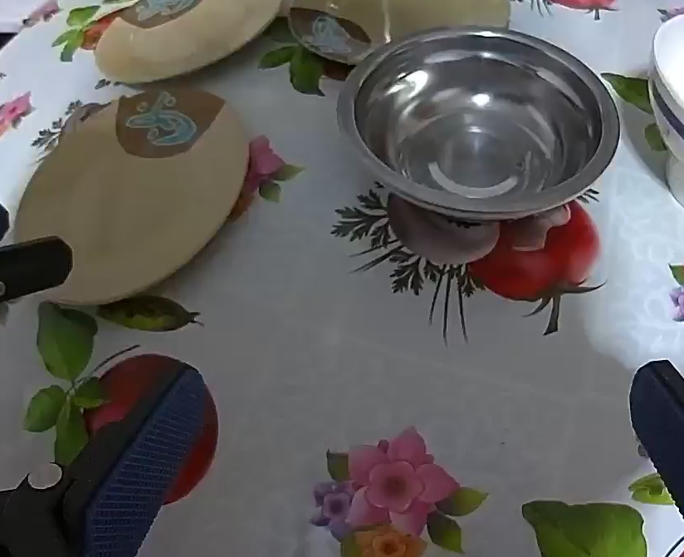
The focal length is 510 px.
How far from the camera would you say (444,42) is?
0.805 ft

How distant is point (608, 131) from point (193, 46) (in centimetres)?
28.7

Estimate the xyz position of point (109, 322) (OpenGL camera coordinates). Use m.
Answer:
(-0.113, -0.023, -0.229)

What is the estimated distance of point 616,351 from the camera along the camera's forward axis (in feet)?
0.609

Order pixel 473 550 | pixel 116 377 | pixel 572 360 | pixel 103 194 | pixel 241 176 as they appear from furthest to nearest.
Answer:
1. pixel 103 194
2. pixel 241 176
3. pixel 116 377
4. pixel 572 360
5. pixel 473 550

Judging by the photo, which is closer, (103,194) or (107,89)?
(103,194)

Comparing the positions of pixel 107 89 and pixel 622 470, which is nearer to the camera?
pixel 622 470

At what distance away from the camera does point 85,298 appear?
0.723 ft

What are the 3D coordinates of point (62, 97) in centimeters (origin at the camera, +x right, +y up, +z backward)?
(-22.1, 13.0, -33.5)

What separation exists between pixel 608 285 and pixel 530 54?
12.6cm

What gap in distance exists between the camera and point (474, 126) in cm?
25.6

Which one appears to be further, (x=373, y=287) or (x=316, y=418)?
(x=373, y=287)

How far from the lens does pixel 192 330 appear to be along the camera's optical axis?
22.1cm

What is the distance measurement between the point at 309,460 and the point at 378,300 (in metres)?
0.073

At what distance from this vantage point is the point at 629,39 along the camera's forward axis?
287 mm

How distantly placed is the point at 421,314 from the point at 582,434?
82 mm

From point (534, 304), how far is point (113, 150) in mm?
253

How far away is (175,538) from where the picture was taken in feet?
0.577

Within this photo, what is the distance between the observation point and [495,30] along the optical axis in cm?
23.9

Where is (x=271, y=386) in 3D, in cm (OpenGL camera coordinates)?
(-2.9, -4.4, -20.3)

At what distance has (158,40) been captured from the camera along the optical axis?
0.342m

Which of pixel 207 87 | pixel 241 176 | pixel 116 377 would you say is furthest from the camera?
pixel 207 87

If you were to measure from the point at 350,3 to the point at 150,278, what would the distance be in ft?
0.771
